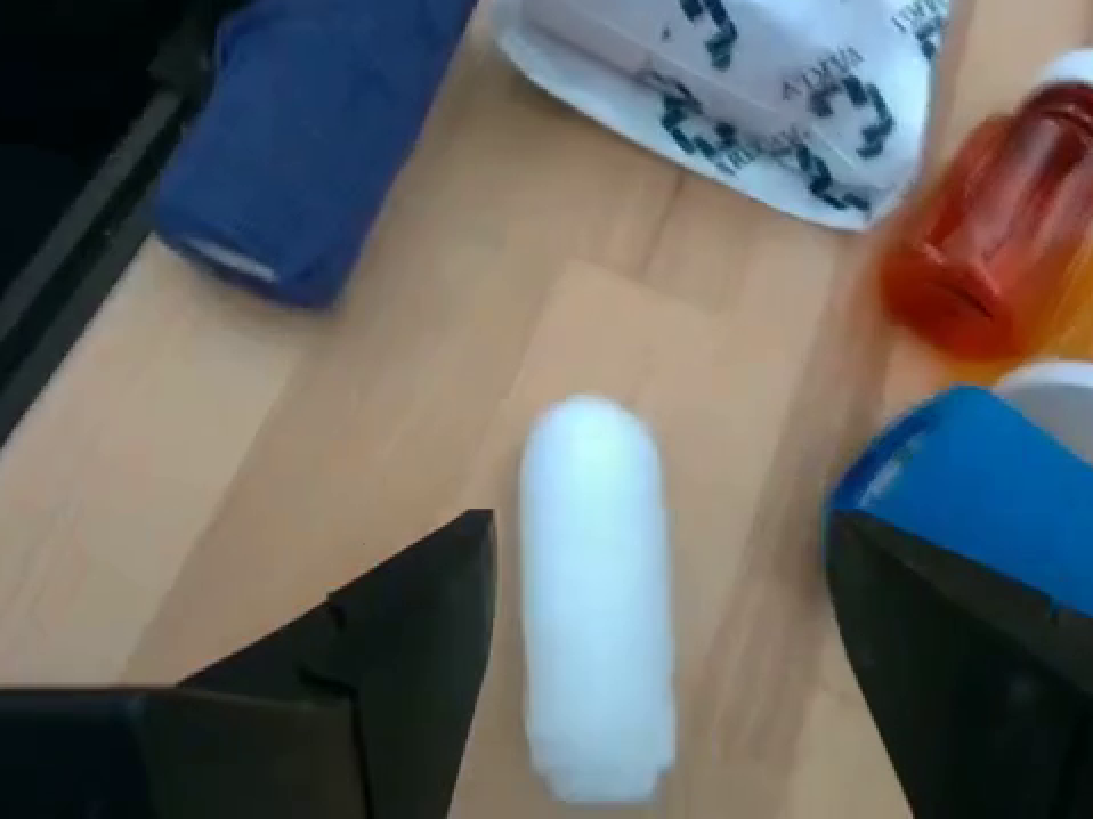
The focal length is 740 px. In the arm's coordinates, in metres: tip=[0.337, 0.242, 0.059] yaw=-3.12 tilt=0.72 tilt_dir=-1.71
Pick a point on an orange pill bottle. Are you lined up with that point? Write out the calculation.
Orange pill bottle: pixel (991, 236)
Where the gripper would land if lowered straight down: (613, 572)
Offset right in the picture ≈ 0.098 m
Offset up in the picture ≈ 0.087 m
Picture right, in the arm's axes = (cos(yaw), sin(yaw)) = (cos(-3.12), sin(-3.12)) = (-1.000, -0.022)
Picture up, in the arm's axes = (-sin(yaw), cos(yaw)) = (0.022, -1.000)
Move = offset right × picture right + offset up × picture up = 0.098 × (-1.000, -0.022) + 0.087 × (0.022, -1.000) = (-0.096, -0.089) m
New position = tip + move = (0.337, 0.242) + (-0.096, -0.089) = (0.241, 0.153) m
Distance to move = √((-0.096)² + (-0.089)²) = 0.131 m
Lined up (within 0.02 m)? 0.131 ≥ 0.02, so no
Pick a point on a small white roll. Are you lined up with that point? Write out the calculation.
Small white roll: pixel (592, 496)
Where the gripper would land if lowered straight down: (613, 572)
Offset right in the picture ≈ -0.005 m
Offset up in the picture ≈ 0.015 m
Picture right, in the arm's axes = (cos(yaw), sin(yaw)) = (cos(-3.12), sin(-3.12)) = (-1.000, -0.022)
Picture up, in the arm's axes = (-sin(yaw), cos(yaw)) = (0.022, -1.000)
Move = offset right × picture right + offset up × picture up = -0.005 × (-1.000, -0.022) + 0.015 × (0.022, -1.000) = (0.005, -0.015) m
New position = tip + move = (0.337, 0.242) + (0.005, -0.015) = (0.342, 0.227) m
Distance to move = √(0.005² + (-0.015)²) = 0.016 m
Lined up (within 0.02 m)? 0.016 < 0.02, so yes
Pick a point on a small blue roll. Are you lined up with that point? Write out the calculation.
Small blue roll: pixel (293, 153)
Where the gripper would land if lowered straight down: (613, 572)
Offset right in the picture ≈ -0.069 m
Offset up in the picture ≈ 0.084 m
Picture right, in the arm's axes = (cos(yaw), sin(yaw)) = (cos(-3.12), sin(-3.12)) = (-1.000, -0.022)
Picture up, in the arm's axes = (-sin(yaw), cos(yaw)) = (0.022, -1.000)
Move = offset right × picture right + offset up × picture up = -0.069 × (-1.000, -0.022) + 0.084 × (0.022, -1.000) = (0.071, -0.082) m
New position = tip + move = (0.337, 0.242) + (0.071, -0.082) = (0.408, 0.160) m
Distance to move = √(0.071² + (-0.082)²) = 0.108 m
Lined up (within 0.02 m)? 0.108 ≥ 0.02, so no
